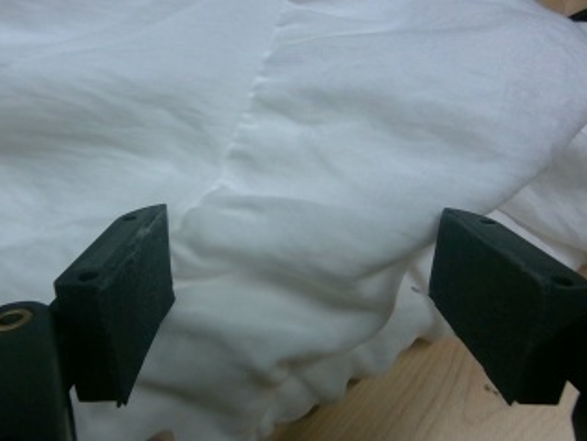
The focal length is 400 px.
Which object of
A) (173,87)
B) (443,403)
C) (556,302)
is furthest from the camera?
(443,403)

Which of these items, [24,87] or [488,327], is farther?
[24,87]

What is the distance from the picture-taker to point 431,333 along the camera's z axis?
6.46 inches

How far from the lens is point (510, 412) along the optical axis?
5.94 inches

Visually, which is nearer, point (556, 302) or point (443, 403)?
point (556, 302)

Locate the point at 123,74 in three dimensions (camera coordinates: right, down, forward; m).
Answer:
(-0.054, -0.047, 0.123)

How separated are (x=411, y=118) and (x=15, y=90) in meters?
0.113

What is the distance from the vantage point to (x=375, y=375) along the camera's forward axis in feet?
0.521

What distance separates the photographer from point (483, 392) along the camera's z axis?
0.156 metres

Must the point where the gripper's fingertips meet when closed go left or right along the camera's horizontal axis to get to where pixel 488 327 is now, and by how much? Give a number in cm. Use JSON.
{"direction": "right", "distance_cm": 3.7}

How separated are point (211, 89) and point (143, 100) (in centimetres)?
1.9

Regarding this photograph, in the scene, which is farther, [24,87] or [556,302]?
[24,87]

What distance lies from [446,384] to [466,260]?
0.091m

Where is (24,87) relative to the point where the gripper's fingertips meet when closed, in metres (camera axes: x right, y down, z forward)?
(-0.085, -0.049, 0.003)

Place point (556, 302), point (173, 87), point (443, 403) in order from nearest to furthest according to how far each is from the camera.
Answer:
point (556, 302) < point (173, 87) < point (443, 403)

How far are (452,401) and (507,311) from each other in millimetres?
94

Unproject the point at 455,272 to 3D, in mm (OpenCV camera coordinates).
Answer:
(36, 12, 91)

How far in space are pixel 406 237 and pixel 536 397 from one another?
0.039m

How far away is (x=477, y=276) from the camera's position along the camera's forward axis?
3.32 inches

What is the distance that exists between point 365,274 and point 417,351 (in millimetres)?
88

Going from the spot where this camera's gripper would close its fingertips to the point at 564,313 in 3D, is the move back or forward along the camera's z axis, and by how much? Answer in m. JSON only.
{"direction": "back", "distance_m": 0.045}

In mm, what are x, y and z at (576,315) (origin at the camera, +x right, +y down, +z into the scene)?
(47, 16, 69)

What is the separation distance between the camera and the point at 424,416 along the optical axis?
0.151 metres

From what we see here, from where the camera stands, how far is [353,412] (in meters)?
0.152

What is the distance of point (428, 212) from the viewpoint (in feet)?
0.315

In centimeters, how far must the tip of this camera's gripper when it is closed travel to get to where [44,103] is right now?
8.7

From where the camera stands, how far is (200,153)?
0.106m
